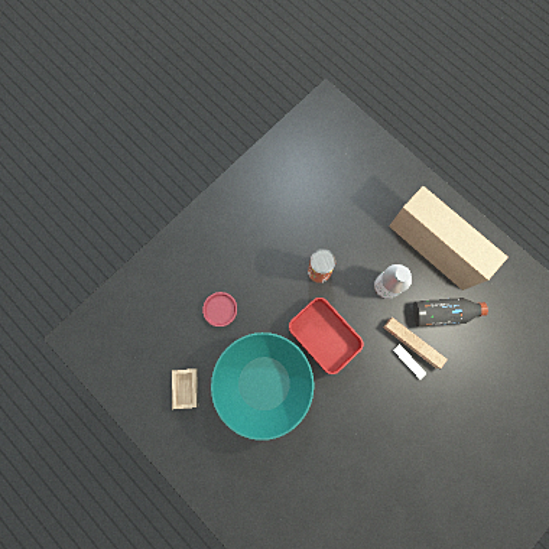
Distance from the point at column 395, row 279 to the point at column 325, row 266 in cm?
14.3 cm
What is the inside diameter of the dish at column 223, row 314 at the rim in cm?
7.1 cm
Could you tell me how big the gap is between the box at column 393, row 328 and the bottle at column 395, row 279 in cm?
4.4 cm
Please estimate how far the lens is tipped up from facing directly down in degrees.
10 degrees
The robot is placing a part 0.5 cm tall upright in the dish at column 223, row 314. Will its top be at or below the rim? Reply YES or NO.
YES
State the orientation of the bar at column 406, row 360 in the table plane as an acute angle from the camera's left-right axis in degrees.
48 degrees
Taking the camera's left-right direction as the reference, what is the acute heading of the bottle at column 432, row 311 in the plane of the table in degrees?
4 degrees
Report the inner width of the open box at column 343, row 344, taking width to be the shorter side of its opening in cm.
9.8 cm
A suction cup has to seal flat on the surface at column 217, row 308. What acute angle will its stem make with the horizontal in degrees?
89 degrees
